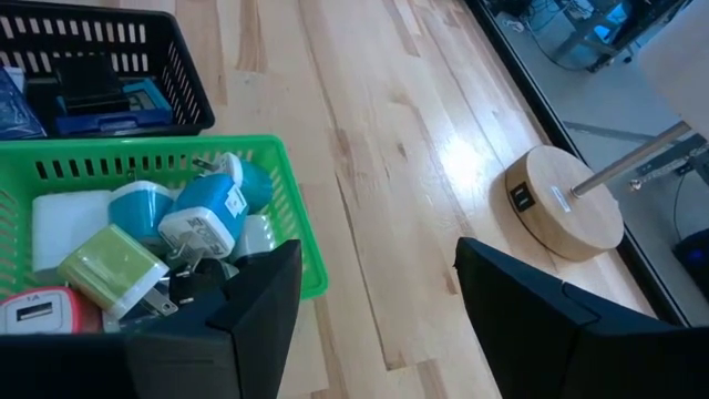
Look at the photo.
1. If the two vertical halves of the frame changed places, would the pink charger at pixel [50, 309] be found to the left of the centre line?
no
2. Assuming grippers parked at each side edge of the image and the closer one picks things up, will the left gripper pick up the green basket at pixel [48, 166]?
yes
